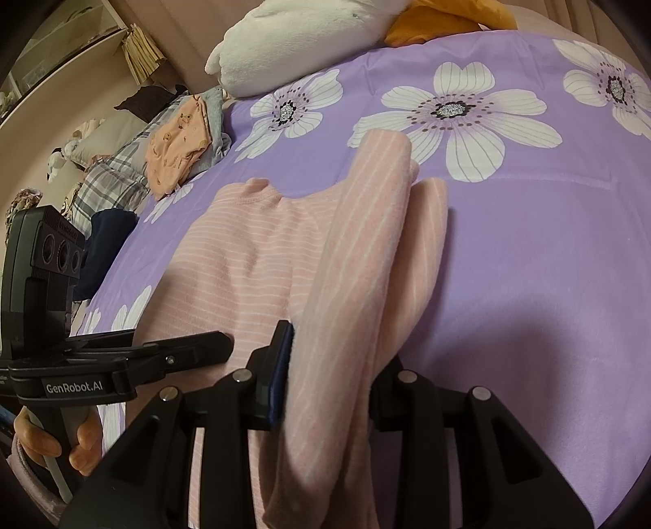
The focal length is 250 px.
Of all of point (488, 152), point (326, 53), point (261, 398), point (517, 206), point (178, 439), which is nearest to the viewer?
point (178, 439)

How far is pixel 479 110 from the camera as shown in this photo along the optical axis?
0.188 metres

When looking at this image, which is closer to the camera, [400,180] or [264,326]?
[400,180]

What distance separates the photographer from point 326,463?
6.1 centimetres

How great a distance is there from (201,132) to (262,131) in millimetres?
147

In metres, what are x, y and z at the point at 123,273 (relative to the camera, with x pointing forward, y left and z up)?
(0.391, 0.424, -0.014)

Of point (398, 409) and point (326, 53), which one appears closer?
point (398, 409)

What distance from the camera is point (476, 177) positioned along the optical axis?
0.478 feet

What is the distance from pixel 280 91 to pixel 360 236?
1.546 feet

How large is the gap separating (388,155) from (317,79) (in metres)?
0.376

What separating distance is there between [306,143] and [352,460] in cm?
32.5

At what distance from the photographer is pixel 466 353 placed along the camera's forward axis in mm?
94

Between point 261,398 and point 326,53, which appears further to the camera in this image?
point 326,53

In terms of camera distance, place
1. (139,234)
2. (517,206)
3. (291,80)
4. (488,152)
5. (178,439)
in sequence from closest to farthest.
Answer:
(178,439) < (517,206) < (488,152) < (291,80) < (139,234)

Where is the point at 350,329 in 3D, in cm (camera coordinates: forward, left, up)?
(7.3, -0.7, -1.9)

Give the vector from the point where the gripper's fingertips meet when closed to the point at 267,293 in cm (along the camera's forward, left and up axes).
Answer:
(1.4, 3.6, 2.1)

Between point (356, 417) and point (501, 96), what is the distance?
33.8 cm

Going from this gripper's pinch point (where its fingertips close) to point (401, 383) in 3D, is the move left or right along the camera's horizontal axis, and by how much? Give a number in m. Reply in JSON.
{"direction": "right", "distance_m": 0.023}

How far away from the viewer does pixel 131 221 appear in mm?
562

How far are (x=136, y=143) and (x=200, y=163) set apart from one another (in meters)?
0.736

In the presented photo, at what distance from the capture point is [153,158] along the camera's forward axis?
0.490 metres

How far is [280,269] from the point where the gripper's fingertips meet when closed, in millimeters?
50

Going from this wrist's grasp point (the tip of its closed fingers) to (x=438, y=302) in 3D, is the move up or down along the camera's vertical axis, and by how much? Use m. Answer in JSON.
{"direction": "up", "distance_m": 0.019}

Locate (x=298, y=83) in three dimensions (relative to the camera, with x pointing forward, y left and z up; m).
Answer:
(0.370, 0.053, 0.337)

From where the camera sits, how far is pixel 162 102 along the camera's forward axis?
929 mm

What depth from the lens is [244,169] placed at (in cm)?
34.4

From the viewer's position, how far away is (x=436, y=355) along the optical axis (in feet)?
0.327
